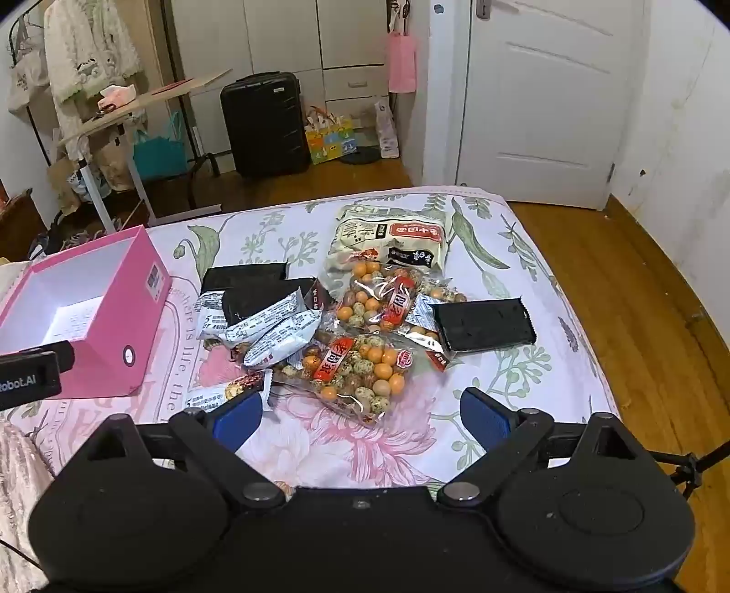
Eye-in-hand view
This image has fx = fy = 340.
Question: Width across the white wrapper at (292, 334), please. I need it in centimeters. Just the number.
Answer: 3.1

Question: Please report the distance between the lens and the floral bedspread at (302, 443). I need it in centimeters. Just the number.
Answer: 31.0

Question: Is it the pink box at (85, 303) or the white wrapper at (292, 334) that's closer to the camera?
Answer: white wrapper

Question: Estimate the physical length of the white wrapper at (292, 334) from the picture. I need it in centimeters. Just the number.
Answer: 8.9

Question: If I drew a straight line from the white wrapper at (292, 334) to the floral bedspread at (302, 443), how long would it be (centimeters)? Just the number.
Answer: 10.8

